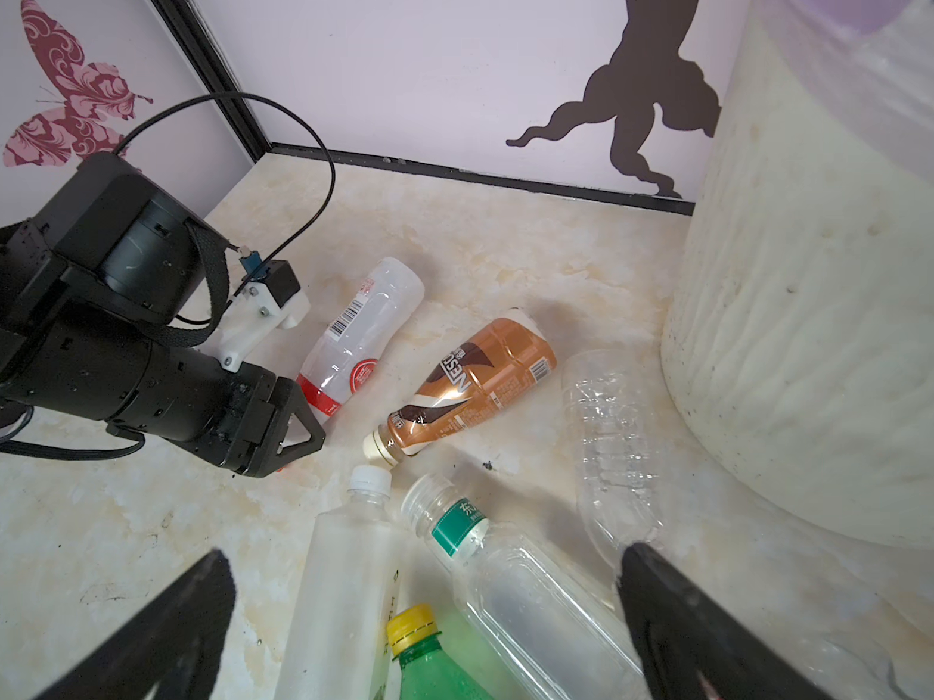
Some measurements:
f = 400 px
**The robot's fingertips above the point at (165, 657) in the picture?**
Yep.

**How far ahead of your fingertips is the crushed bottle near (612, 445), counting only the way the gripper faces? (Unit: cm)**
Approximately 17.0 cm.

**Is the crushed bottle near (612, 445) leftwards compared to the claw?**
Nope.

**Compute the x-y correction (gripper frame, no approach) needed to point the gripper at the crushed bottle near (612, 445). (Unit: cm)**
Right 14.3 cm, down 11.4 cm.

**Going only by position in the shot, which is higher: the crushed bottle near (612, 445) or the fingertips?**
The crushed bottle near (612, 445).

